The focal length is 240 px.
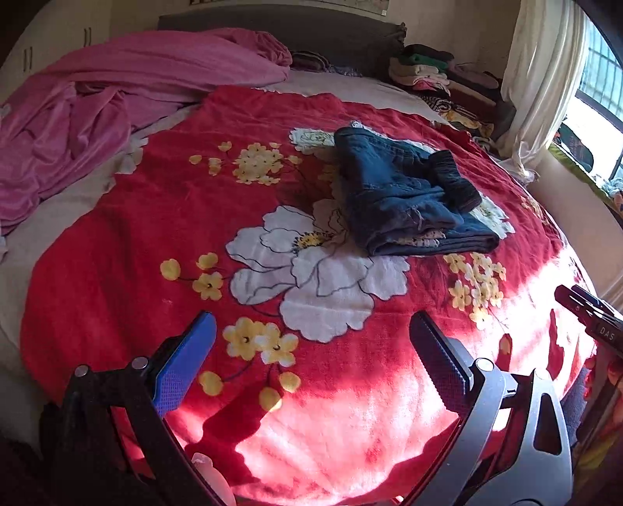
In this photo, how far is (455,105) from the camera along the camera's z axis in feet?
4.321

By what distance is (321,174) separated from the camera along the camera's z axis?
278mm

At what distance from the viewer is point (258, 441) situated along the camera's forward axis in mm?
107

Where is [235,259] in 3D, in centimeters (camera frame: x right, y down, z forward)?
(-5.8, 0.8, 17.9)

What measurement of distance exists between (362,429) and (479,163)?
577mm

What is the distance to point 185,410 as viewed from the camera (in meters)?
0.109

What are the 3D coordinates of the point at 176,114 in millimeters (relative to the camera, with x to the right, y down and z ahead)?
(-342, -342, 472)

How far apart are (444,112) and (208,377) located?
190.1 centimetres

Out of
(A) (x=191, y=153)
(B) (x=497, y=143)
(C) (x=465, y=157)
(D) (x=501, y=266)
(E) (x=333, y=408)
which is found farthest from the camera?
(B) (x=497, y=143)

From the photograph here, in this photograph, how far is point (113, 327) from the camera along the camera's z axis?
12.4 centimetres

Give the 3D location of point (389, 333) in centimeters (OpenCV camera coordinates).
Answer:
(5.6, 6.1, 15.8)

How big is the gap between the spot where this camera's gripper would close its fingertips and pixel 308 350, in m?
0.035

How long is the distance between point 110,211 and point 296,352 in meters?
0.232

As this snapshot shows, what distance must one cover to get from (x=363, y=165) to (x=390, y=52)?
2.127 metres

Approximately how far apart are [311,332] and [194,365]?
0.277ft

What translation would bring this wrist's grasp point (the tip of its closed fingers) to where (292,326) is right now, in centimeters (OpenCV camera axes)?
(-1.2, 1.7, 2.2)

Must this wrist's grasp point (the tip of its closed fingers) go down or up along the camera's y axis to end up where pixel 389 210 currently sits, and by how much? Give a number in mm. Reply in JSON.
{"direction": "up", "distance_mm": 65}

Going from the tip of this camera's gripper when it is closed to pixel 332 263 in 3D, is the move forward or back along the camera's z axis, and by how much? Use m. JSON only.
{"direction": "forward", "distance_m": 0.055}

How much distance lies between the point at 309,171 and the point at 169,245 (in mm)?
180

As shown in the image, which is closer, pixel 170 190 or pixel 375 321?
pixel 375 321

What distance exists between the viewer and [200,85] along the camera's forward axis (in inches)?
19.28

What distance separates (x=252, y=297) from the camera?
0.161m

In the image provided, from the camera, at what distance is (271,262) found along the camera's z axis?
7.10 inches

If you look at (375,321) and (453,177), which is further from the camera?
(453,177)

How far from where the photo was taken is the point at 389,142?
270 mm

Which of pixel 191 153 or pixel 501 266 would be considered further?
pixel 191 153

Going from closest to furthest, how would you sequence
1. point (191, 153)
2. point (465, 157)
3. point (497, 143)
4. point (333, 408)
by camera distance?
point (333, 408) → point (191, 153) → point (465, 157) → point (497, 143)
